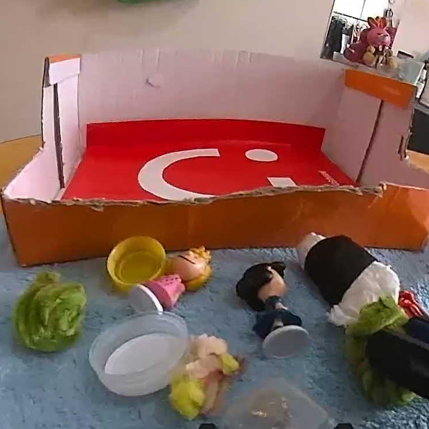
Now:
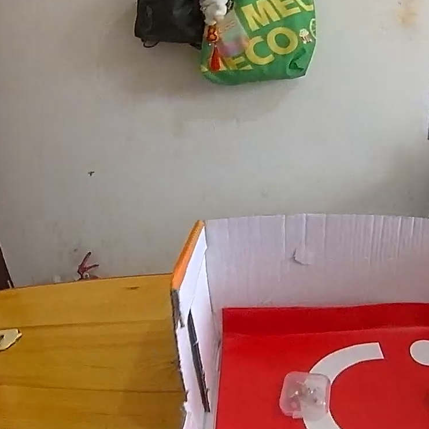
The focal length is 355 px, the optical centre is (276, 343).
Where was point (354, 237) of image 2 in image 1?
[198, 64]
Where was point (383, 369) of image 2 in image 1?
[217, 161]
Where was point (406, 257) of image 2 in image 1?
[243, 82]
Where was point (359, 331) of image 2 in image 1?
[203, 142]
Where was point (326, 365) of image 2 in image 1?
[166, 158]
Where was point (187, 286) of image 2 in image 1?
[58, 70]
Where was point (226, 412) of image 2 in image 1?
[77, 183]
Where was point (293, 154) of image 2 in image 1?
hidden
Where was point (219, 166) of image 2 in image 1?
hidden
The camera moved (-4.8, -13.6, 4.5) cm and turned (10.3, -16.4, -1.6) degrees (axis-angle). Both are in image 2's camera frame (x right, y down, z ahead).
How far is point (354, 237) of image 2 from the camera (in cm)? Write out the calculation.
In image 1: (198, 64)
Lens distortion: too large to triangulate
Depth by eye ≈ 27.1 cm
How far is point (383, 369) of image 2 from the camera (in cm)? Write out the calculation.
In image 1: (217, 161)
Lens distortion: too large to triangulate
Depth by eye ≈ 28.1 cm
